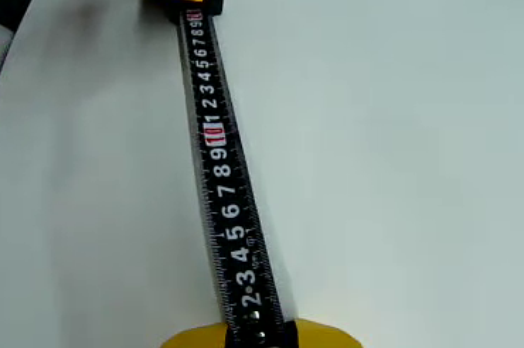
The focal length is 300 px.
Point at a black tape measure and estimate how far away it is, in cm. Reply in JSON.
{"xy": [245, 283], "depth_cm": 10.8}
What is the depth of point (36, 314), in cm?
12.6
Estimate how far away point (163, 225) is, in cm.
14.3
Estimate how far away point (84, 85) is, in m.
0.176
